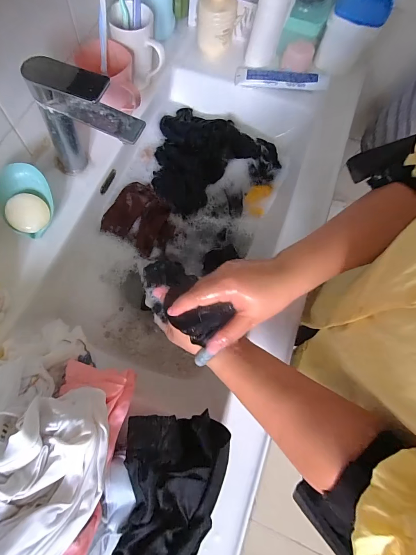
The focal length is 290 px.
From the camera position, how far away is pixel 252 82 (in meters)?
0.572

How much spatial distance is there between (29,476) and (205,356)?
19.4 cm

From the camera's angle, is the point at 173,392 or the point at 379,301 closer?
the point at 379,301

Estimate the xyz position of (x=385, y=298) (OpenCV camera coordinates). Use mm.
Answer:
(133, 13, 243)

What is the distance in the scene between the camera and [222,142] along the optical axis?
0.563 metres

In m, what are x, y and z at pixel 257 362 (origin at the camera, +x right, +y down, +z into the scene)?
(0.050, 0.091, 0.334)

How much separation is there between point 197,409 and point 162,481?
0.135 meters

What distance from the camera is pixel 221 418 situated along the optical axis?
17.44 inches

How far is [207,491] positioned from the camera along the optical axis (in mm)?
333

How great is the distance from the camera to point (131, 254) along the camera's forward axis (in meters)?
0.510

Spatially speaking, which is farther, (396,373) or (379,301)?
(379,301)

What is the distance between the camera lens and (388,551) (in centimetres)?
21.4

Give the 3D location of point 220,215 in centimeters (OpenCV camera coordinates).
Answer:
(1.7, -12.5, 55.2)

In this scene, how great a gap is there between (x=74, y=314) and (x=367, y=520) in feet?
1.348

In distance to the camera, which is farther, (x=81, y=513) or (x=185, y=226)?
(x=185, y=226)

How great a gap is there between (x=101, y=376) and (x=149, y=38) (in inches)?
21.23

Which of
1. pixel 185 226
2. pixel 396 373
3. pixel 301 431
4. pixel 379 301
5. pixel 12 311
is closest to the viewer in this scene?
pixel 396 373

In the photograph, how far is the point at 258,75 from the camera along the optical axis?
568 millimetres

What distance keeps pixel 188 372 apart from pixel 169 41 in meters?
0.679

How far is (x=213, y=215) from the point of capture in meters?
0.549

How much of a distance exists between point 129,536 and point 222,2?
2.705 feet

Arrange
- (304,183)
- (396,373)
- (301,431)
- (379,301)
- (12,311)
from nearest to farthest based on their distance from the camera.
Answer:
1. (396,373)
2. (379,301)
3. (301,431)
4. (12,311)
5. (304,183)

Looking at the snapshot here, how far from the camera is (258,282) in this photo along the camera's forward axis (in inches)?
12.25
